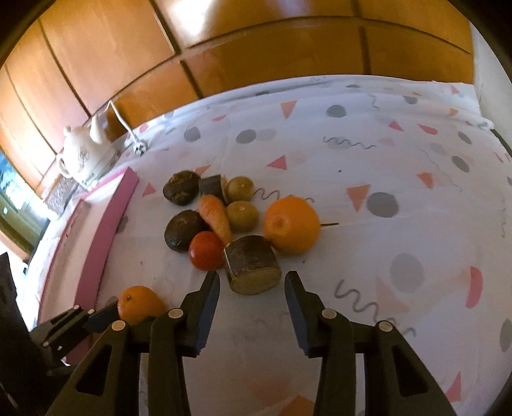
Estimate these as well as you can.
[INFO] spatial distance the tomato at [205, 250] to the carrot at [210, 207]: 3.8cm
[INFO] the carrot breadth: 1.7cm
